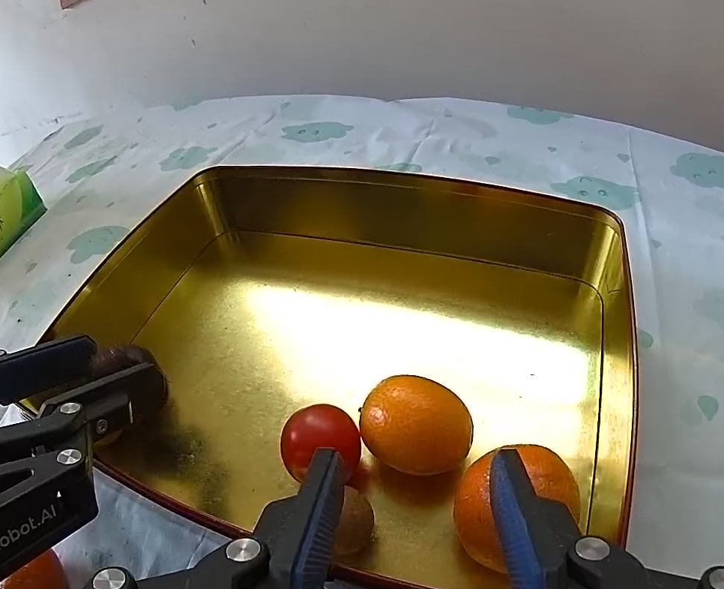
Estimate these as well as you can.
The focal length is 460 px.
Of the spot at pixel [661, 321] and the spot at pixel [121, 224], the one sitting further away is the spot at pixel [121, 224].
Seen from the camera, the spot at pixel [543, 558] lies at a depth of 6.7 cm.
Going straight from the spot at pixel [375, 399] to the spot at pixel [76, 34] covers 96.7 cm.
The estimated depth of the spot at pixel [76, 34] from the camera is 68.4 cm.
